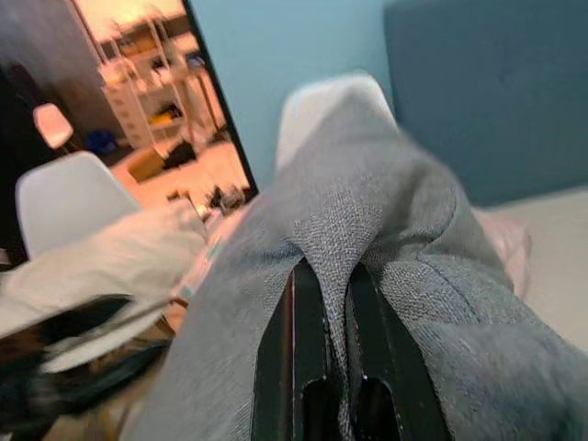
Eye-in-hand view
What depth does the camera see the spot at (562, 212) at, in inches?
The spot at (562, 212) sits about 30.3 in away.
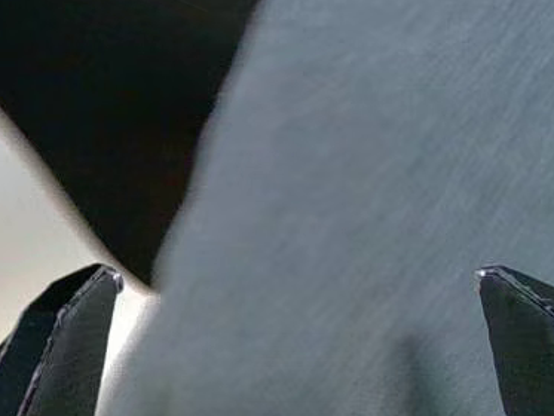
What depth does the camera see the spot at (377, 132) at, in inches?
The spot at (377, 132) sits about 6.9 in away.
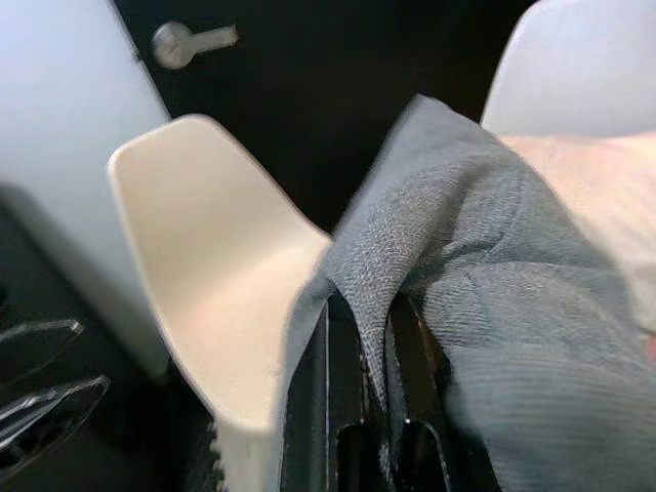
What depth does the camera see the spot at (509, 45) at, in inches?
The spot at (509, 45) sits about 31.5 in away.
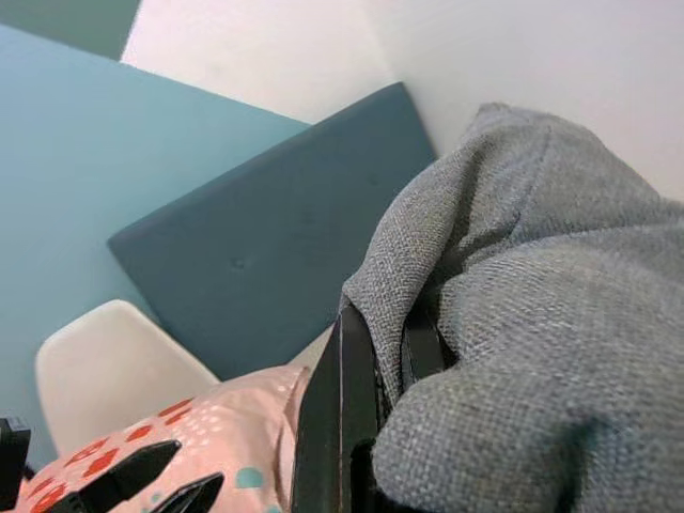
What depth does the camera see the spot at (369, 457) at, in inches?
The spot at (369, 457) sits about 2.5 in away.
